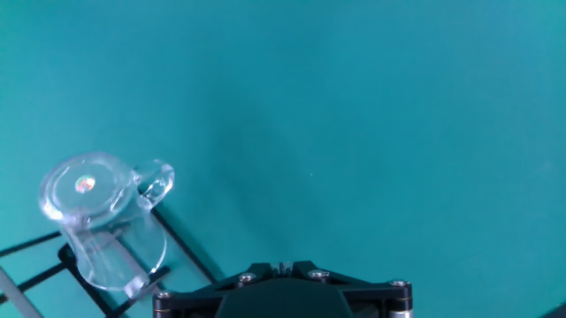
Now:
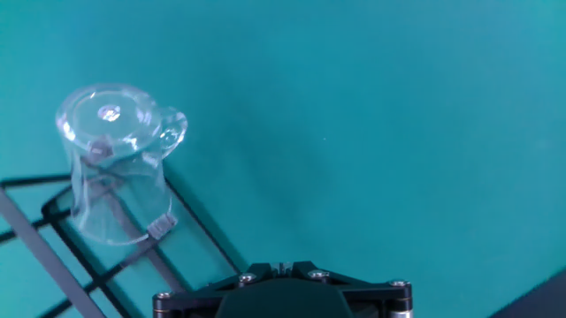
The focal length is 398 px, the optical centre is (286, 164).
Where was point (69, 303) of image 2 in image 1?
out of view
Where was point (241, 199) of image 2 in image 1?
[232, 229]
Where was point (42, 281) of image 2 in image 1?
out of view
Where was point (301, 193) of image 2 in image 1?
[288, 215]
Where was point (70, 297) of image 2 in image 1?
out of view
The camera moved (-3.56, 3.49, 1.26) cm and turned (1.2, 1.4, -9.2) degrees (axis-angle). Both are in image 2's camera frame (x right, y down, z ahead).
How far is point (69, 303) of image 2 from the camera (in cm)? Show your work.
In image 1: out of view, so can't triangulate
Depth ≈ 33.9 cm
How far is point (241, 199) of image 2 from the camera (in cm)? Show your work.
In image 1: (232, 229)
Lens distortion: small
With the camera's turn undone = (232, 229) rotated by (-1.2, -1.4, 9.2) degrees = (211, 227)
Disparity in x = 211 - 241 = -30 px
Pixels from centre = 211 - 286 = -75 px
Depth = (focal length · move right - pixels from centre · move ahead) / disparity = (398 · (-3.56) - (-75) · 1.26) / (-30) = (-1416.88 - (-94.5)) / (-30) = -1322.38 / (-30) = 44.1 cm
